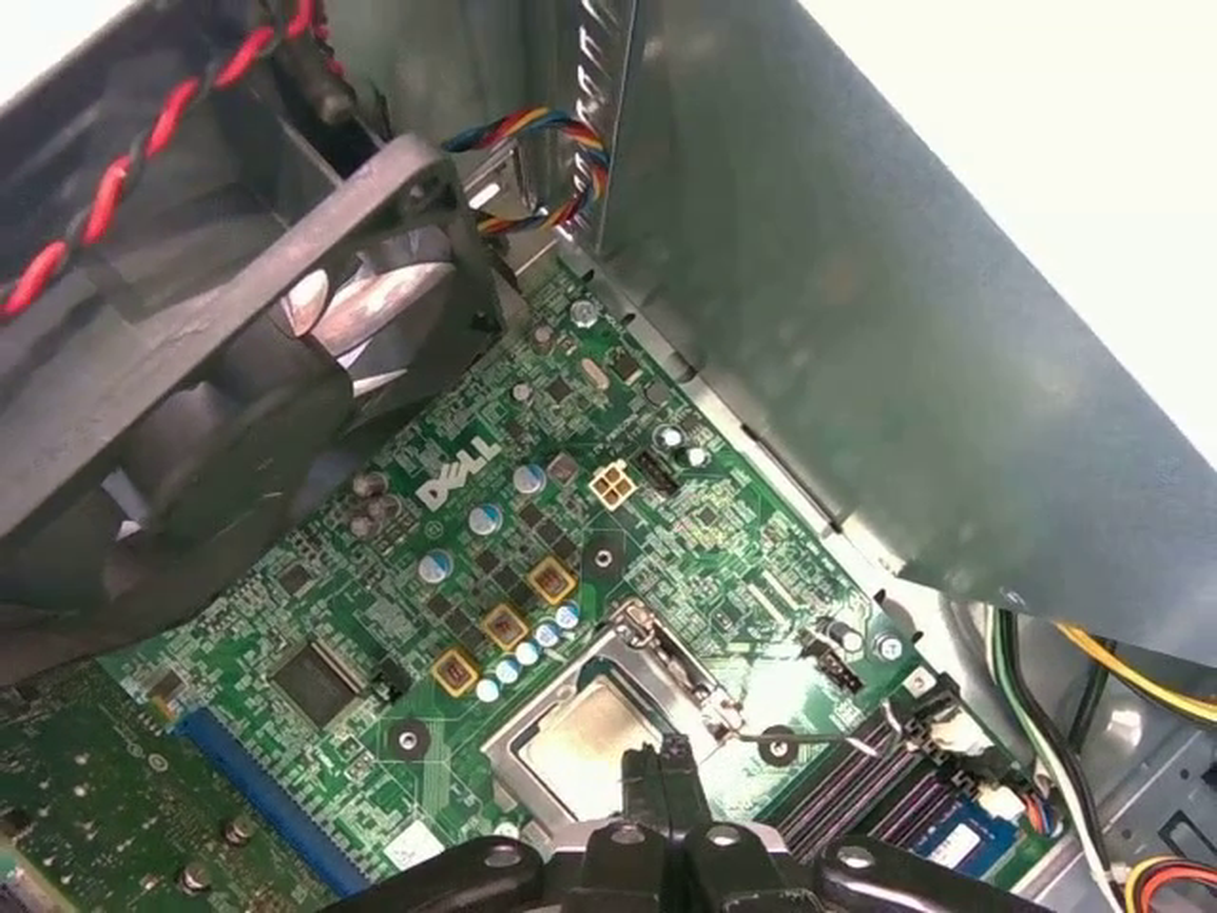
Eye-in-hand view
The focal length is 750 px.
Compared with the green board near 715,556, which side is the chip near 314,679 on in the image, left or right?
left

Is the width of the chip larger than 0.9 centimetres? True or false?
true

